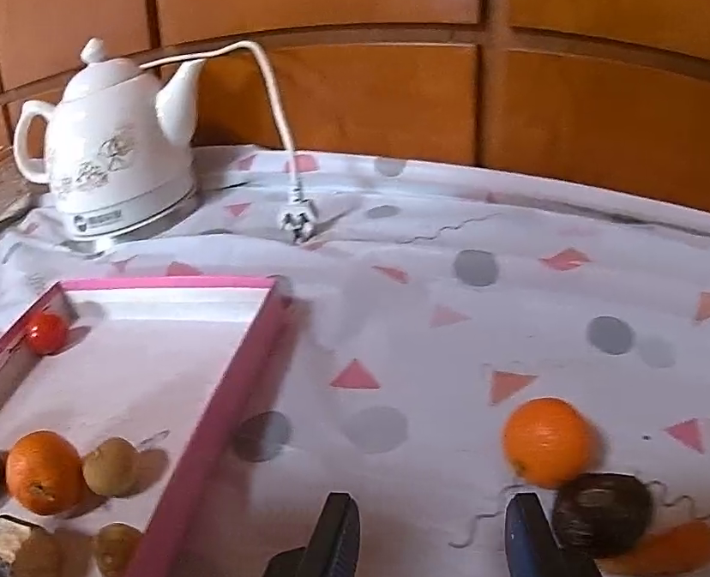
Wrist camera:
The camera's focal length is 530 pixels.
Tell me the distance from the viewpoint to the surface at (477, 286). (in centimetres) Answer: Approximately 35.2 cm.
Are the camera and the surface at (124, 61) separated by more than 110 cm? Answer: No.
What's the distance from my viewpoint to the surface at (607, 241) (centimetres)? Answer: Approximately 38.4 cm.
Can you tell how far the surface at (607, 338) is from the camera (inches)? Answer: Approximately 11.9 in.
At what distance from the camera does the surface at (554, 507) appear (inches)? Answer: Approximately 7.4 in.
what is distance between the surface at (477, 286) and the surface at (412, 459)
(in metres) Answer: Approximately 0.153 m.
